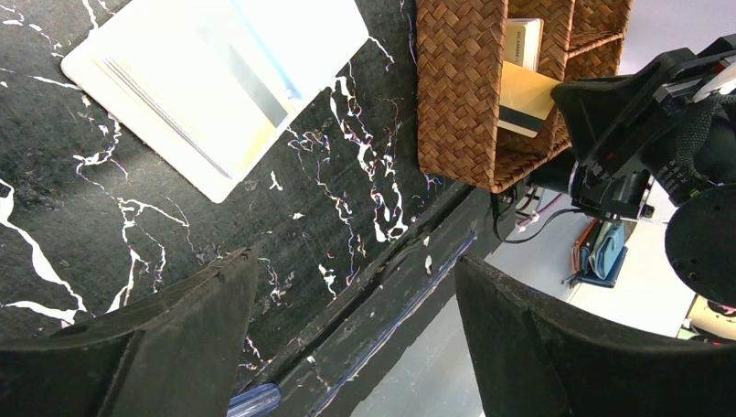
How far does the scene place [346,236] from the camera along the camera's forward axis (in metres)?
0.334

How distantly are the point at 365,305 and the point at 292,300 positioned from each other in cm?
9.8

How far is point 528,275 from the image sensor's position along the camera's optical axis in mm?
690

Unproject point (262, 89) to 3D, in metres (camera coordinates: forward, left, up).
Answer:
(0.235, 0.063, 0.071)

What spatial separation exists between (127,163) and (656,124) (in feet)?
0.997

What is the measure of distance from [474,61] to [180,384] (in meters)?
0.270

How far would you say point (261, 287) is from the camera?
286 mm

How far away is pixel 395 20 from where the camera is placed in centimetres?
29.7

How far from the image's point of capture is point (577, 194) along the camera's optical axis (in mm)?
473

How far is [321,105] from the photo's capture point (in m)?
0.274

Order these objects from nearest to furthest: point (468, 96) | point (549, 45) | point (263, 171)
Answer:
point (263, 171), point (468, 96), point (549, 45)

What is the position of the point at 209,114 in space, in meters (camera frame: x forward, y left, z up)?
(0.217, 0.088, 0.052)

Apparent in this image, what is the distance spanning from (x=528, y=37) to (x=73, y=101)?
32.5cm

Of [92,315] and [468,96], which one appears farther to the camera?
[468,96]

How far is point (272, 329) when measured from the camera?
306 mm

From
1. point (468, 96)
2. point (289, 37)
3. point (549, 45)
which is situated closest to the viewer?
point (289, 37)

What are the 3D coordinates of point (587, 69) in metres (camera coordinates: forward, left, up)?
(0.462, -0.256, 0.163)

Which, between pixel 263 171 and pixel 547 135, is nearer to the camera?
pixel 263 171

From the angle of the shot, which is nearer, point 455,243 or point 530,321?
point 530,321

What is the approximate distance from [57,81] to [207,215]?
10.0 cm

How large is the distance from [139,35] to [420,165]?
246mm

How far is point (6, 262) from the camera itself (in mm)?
176

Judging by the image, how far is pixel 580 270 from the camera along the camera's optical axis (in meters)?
0.858
